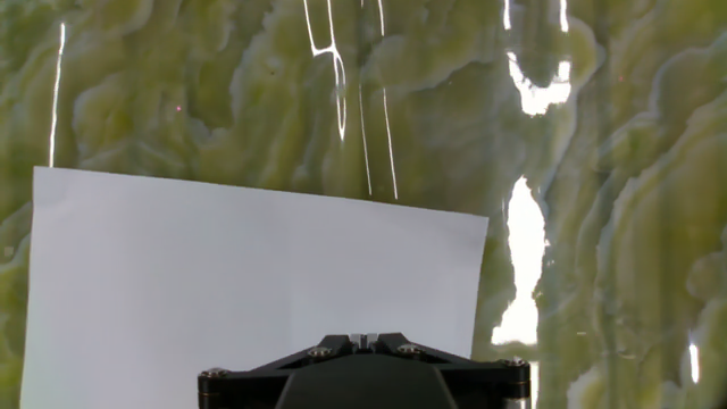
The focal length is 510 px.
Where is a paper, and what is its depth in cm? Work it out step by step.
Pixel: (198, 276)
Edges: (30, 288), (473, 314)
Apparent size = √((473 − 30)² + (314 − 288)²) = 444 px
True size ≈ 30.1 cm
Distance from the camera = focal length × true size / apparent size = 510 × 30.1 / 444 = 34.6 cm
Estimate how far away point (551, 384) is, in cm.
35.1
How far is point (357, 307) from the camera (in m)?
0.34
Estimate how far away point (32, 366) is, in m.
0.35
